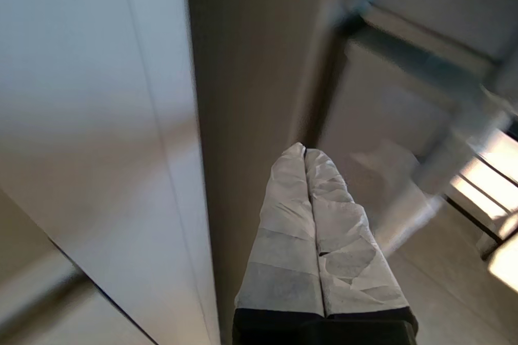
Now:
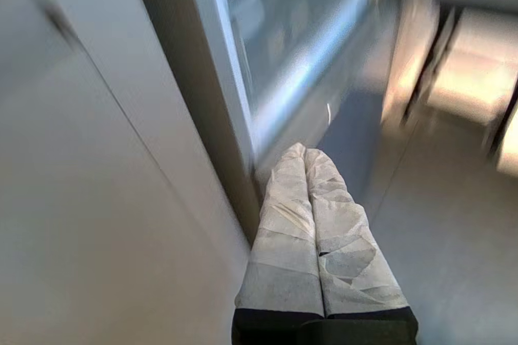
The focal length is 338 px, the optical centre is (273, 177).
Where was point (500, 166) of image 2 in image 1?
[492, 269]
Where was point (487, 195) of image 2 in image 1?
[473, 297]
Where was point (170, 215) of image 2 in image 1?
out of view
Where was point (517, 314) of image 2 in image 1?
out of view
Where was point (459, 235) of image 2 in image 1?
[436, 334]
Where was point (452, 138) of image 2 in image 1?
[452, 226]
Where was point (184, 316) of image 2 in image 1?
out of view
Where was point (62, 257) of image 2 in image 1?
out of view
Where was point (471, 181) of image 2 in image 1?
[460, 278]
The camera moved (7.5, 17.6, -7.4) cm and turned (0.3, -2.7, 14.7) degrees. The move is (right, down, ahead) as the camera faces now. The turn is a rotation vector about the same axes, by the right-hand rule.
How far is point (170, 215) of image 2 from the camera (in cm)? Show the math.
In image 1: out of view, so can't triangulate
Depth by eye ~ 40.8 cm
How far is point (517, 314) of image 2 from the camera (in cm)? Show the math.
In image 1: out of view, so can't triangulate
Depth by eye ~ 105.8 cm
